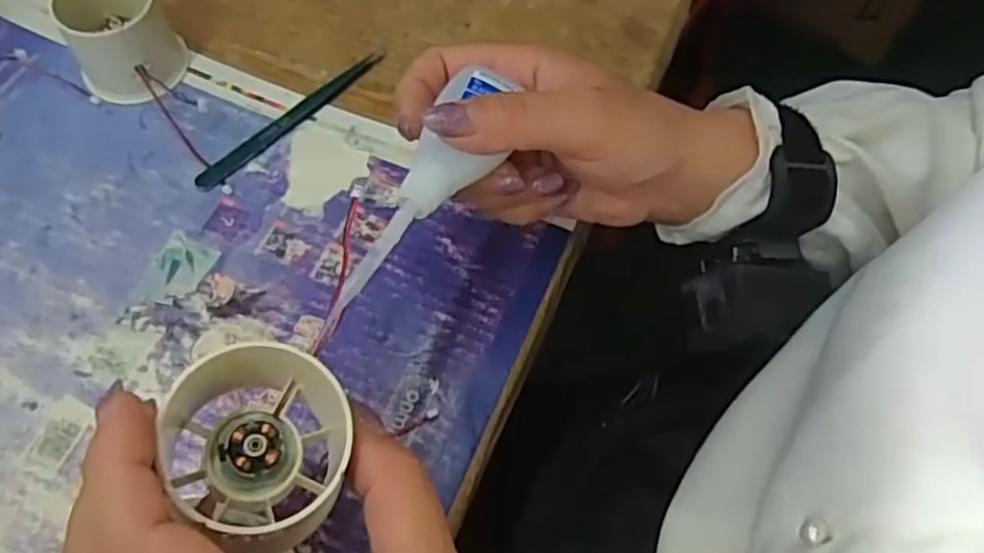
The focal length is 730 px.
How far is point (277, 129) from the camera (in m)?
0.39
